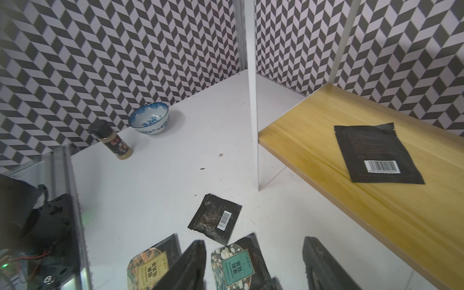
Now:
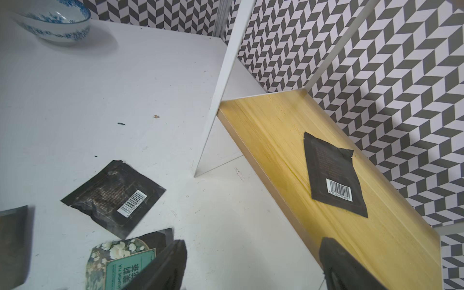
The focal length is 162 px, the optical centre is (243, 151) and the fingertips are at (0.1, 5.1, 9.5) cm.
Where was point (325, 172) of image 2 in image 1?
[362, 155]
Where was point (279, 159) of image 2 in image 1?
[314, 159]
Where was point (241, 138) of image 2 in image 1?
[279, 153]
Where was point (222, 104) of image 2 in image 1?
[259, 134]
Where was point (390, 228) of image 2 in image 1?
[460, 187]
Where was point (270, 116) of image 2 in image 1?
[300, 125]
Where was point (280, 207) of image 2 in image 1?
[325, 197]
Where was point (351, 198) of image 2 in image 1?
[399, 170]
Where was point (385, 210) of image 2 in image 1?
[453, 170]
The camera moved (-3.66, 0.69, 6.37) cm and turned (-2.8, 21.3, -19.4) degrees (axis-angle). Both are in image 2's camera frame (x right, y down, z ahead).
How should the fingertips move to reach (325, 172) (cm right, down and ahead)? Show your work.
Match in image 1: (362, 155)
Lens distortion: small
Corrected for the turn = (362, 155) rotated by (2.8, -21.3, 19.4) degrees = (282, 171)
Disparity in x = 282 − 325 = -43 px
Pixels from centre = 282 − 243 = 39 px
Depth = (focal length × move right − pixels from centre × move ahead) / disparity = (162 × (-3.66) − 39 × 6.37) / (-43) = (-592.92 − 248.43) / (-43) = -841.35 / (-43) = 19.6 cm
Right of the camera ≈ 9.9 cm
Down from the camera ≈ 2.3 cm
Offset = (right, down, depth) − fingertips = (9.9, 2.3, 19.6) − (0.1, 5.1, 9.5) = (9.8, -2.8, 10.1) cm
Is that point where the fingertips would close? no
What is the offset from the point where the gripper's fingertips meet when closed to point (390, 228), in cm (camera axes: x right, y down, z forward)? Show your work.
Match in image 1: (460, 187)
Lens distortion: small
Corrected for the turn = (460, 187) rotated by (2.8, -21.3, 19.4) degrees = (329, 211)
Disparity in x = 329 − 390 = -61 px
Pixels from centre = 329 − 243 = 86 px
Depth = (focal length × move right − pixels from centre × move ahead) / disparity = (162 × (-3.66) − 86 × 6.37) / (-61) = (-592.92 − 547.82) / (-61) = -1140.74 / (-61) = 18.7 cm
Right of the camera ≈ 16.9 cm
Down from the camera ≈ 8.2 cm
Offset = (right, down, depth) − fingertips = (16.9, 8.2, 18.7) − (0.1, 5.1, 9.5) = (16.8, 3.1, 9.2) cm
Is that point where the fingertips would close? no
